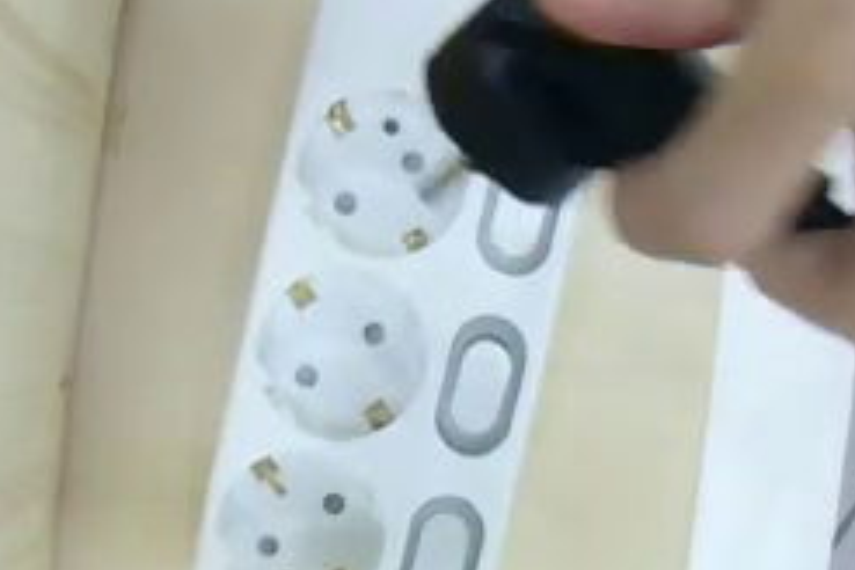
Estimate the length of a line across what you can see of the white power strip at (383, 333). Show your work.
Actual size ≈ 6.8 cm
Opposite edges: (252, 304), (541, 368)
Size in the image = √((541 − 252)² + (368 − 304)²) = 296 px
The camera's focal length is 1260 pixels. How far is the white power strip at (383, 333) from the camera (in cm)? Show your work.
Depth = focal length × actual size ÷ size in the image = 1260 × 6.8 ÷ 296 = 28.9 cm
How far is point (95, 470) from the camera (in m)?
0.326
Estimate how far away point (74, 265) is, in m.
0.308
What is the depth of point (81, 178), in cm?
29.5
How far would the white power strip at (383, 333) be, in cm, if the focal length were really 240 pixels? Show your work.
Depth = focal length × actual size ÷ size in the image = 240 × 6.8 ÷ 296 = 5.5 cm
